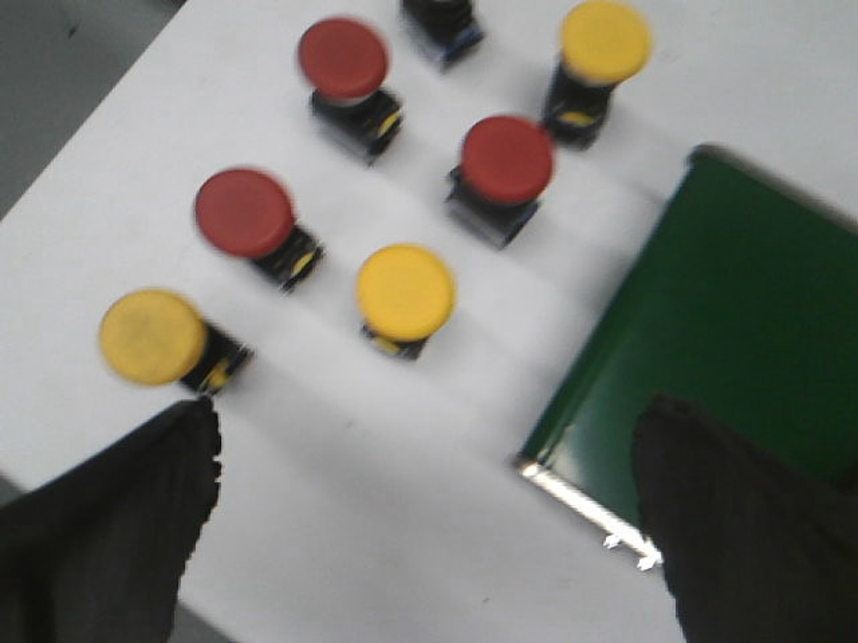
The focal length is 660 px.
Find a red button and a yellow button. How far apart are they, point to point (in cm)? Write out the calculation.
Red button: at (507, 153), depth ~ 26.0 cm
Yellow button: at (153, 334), depth ~ 24.2 cm
Difference in the image plane ~ 15.0 cm
Depth difference = 26.0 - 24.2 = 1.8 cm
Total distance = sqrt(difference in the image plane**2 + depth difference**2) = sqrt(15.0**2 + 1.8**2) = 15.1 cm
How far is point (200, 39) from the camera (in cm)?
35.0
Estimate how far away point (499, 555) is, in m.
0.299
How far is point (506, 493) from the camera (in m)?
0.304
